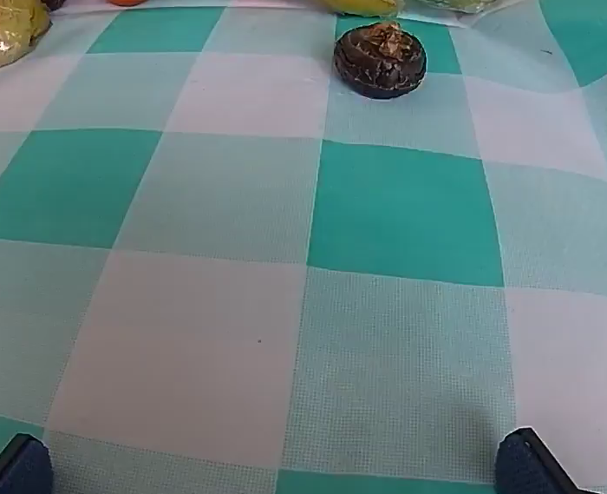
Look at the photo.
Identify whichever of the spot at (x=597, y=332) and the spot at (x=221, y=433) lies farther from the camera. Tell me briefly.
The spot at (x=597, y=332) is further.
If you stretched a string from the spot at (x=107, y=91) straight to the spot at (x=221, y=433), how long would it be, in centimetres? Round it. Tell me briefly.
15 centimeters
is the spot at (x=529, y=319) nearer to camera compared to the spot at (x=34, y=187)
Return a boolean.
True
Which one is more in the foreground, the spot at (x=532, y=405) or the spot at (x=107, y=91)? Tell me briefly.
The spot at (x=532, y=405), by the look of it.
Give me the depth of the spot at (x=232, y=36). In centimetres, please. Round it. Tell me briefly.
About 24 centimeters.
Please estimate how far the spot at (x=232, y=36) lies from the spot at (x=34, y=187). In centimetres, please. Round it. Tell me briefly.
Best guess: 12 centimeters.
